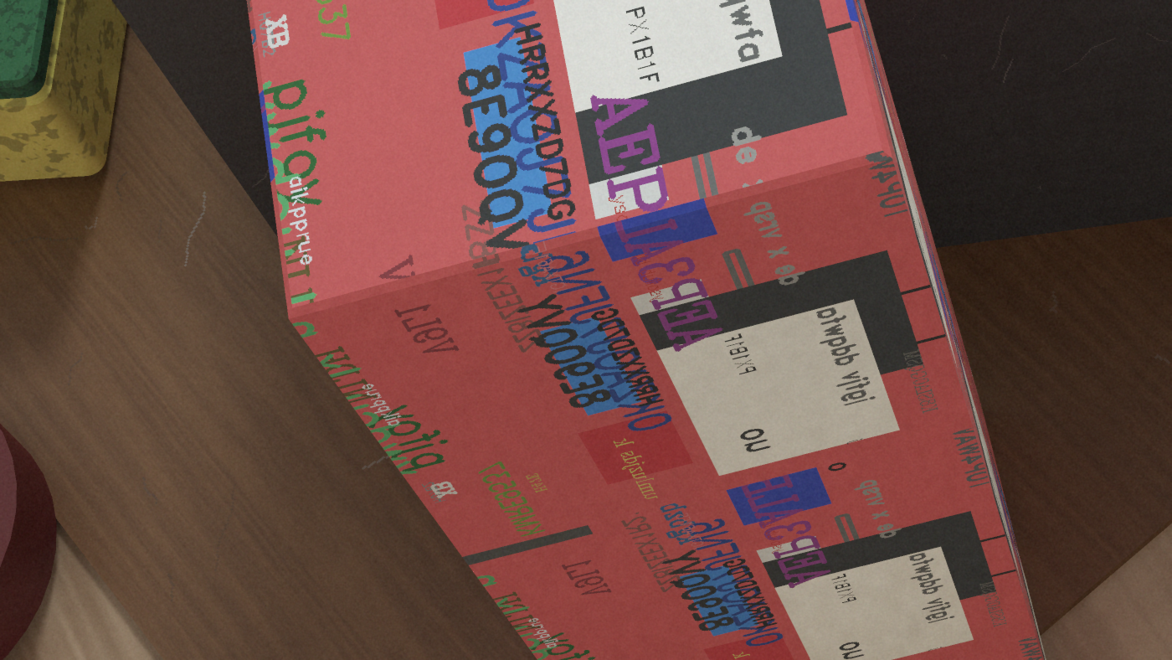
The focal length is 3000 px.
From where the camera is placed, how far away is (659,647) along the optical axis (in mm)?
440

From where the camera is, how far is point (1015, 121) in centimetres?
51.2

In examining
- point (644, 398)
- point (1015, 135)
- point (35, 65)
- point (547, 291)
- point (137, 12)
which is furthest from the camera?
point (35, 65)

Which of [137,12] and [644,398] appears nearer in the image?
[644,398]

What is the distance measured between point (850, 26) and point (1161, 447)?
20.8 cm

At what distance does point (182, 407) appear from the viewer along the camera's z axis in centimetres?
57.6

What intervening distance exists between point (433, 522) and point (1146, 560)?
0.13 m

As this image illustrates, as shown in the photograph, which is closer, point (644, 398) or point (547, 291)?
point (547, 291)

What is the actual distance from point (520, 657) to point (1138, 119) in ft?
0.47

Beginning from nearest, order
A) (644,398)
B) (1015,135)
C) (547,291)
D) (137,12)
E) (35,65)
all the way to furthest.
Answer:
(547,291) → (644,398) → (137,12) → (1015,135) → (35,65)

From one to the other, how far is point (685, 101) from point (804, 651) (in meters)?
0.14

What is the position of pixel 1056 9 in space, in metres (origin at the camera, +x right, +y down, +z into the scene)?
(0.076, -0.051, 0.482)

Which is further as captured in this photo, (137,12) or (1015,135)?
(1015,135)

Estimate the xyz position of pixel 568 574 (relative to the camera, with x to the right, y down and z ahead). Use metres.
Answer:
(-0.002, 0.034, 0.412)

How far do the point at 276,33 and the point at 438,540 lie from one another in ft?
0.69

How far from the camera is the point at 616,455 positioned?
382 mm

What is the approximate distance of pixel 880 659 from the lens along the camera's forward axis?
18.05 inches

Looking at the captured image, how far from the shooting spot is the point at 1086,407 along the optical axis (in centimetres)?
53.2

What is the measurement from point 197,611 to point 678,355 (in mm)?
217

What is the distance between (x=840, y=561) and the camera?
0.42 metres

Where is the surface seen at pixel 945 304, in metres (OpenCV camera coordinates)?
(0.052, -0.004, 0.431)

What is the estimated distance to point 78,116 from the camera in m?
0.59

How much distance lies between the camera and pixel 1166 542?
0.52 meters
